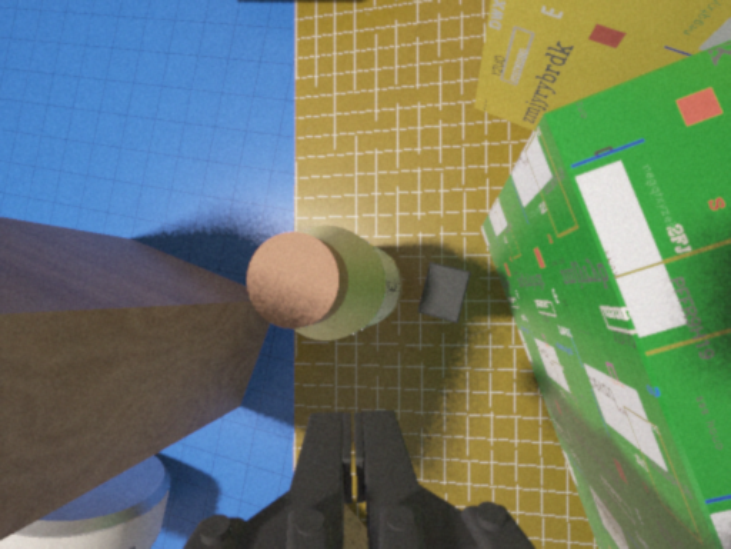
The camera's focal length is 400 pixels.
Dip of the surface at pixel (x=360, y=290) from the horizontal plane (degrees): 67 deg
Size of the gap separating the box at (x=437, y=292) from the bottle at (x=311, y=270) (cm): 1.4 centimeters
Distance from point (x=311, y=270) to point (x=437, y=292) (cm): 6.3 centimeters
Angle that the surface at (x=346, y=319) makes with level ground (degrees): 67 deg
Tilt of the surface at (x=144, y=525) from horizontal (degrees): 87 deg
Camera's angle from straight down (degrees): 12 deg
